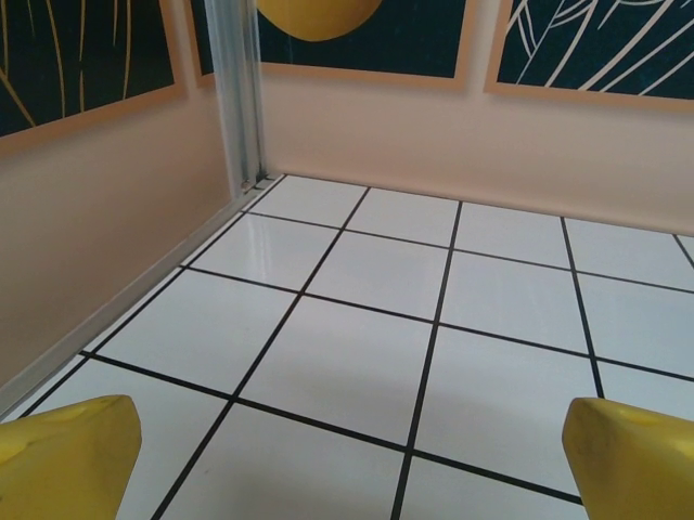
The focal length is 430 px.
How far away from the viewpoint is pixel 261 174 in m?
0.550

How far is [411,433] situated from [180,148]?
35.2 centimetres

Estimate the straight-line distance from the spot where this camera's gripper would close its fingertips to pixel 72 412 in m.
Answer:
0.056

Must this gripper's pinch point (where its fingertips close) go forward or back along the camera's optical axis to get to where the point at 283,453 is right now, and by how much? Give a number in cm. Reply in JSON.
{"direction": "forward", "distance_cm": 11.9}

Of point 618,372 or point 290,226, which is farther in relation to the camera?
point 290,226

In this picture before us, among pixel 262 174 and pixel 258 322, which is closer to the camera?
pixel 258 322

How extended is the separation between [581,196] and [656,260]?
10.9 centimetres

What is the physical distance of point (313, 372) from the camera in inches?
10.09

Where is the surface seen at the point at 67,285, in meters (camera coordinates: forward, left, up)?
(0.320, 0.209, -0.017)

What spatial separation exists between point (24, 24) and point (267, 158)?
299mm

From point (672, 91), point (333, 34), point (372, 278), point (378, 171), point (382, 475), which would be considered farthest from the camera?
point (378, 171)

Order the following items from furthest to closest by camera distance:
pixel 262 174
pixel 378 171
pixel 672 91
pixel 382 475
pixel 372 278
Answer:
1. pixel 262 174
2. pixel 378 171
3. pixel 672 91
4. pixel 372 278
5. pixel 382 475

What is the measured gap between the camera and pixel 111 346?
270 millimetres

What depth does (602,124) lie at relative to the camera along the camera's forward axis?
414 mm

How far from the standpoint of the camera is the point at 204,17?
17.07 inches

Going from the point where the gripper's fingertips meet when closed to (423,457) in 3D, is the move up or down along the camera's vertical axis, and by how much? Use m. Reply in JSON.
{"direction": "down", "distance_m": 0.063}

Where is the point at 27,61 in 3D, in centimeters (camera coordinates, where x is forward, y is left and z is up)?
(27.6, 20.6, 13.1)

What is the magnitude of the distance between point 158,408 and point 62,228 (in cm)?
17.1

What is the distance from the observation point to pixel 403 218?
0.420 meters

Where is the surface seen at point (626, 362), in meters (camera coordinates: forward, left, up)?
(0.267, -0.177, -0.063)

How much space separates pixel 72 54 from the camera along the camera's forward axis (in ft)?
0.998

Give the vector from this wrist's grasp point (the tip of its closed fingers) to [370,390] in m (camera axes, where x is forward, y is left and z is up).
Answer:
(0.153, -0.013, -0.039)

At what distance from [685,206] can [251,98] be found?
47.4cm

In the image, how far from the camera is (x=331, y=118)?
0.498 m

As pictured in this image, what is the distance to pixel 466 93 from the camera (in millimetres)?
440

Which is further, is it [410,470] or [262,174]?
[262,174]

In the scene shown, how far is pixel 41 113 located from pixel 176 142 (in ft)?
0.460
